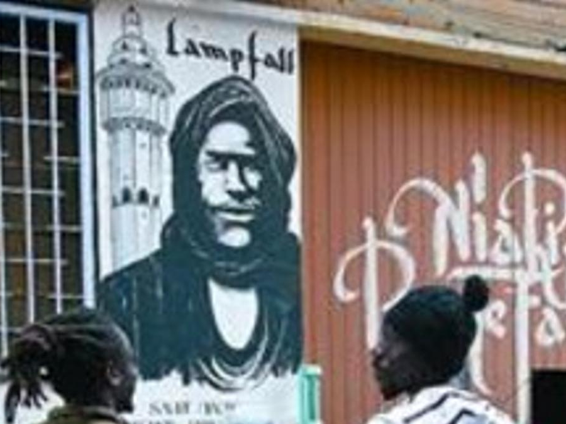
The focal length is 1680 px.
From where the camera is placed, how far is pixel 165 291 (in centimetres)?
779

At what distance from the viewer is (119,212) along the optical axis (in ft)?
24.9

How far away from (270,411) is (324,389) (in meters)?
0.50

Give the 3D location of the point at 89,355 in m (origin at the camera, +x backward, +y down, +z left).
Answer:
(-3.20, 0.27, 0.37)

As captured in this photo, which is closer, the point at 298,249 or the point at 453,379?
the point at 453,379

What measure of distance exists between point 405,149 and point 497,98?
2.56ft

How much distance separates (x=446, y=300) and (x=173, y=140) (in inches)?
175

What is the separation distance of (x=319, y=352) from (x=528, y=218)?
174 cm

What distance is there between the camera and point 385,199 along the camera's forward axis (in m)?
8.92

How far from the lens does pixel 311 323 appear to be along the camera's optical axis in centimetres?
855

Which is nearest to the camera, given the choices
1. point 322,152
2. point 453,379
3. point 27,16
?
point 453,379

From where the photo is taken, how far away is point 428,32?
8.73 metres

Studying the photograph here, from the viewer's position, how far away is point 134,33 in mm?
7696

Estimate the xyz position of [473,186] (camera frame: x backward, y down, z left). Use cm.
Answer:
(-933, -14, -106)

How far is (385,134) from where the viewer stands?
29.4 feet

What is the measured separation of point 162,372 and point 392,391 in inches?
168

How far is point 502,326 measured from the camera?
9.44m

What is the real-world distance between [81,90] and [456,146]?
8.54 ft

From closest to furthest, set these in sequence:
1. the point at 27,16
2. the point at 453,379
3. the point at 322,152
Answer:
the point at 453,379 → the point at 27,16 → the point at 322,152

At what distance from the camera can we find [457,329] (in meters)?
3.51

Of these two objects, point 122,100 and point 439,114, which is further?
point 439,114

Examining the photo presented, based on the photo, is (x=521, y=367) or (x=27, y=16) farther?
(x=521, y=367)

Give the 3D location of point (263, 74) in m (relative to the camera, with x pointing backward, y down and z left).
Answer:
(-8.26, -0.68, 0.09)
